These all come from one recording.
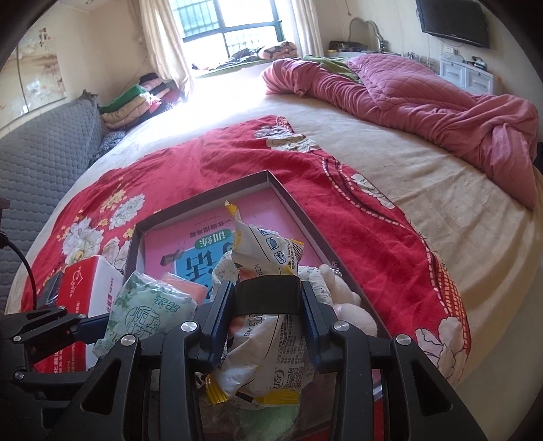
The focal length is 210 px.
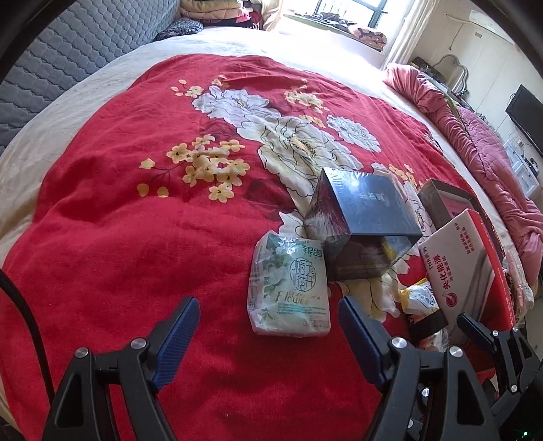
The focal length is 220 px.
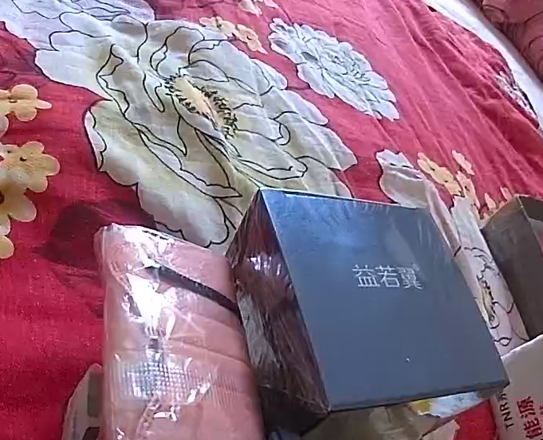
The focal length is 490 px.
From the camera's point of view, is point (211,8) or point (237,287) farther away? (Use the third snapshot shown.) point (211,8)
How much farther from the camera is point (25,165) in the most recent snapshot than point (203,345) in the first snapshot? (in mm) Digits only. 100
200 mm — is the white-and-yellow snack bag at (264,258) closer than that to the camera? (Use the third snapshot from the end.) yes
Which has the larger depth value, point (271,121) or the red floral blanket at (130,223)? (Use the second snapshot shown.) point (271,121)
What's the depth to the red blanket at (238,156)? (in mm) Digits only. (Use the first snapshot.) 390
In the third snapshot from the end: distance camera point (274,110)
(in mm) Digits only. 665
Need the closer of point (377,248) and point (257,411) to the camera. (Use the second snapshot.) point (257,411)
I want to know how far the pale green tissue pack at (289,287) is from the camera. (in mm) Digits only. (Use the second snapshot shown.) 141
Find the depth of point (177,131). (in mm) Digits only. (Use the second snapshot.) 241
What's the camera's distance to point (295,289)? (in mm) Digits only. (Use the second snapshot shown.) 141
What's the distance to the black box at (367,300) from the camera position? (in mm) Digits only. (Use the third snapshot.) 136
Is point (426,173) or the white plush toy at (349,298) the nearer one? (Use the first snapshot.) white plush toy at (349,298)
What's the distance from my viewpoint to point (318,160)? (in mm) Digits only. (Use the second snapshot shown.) 270
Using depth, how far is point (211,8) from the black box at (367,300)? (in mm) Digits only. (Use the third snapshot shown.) 270
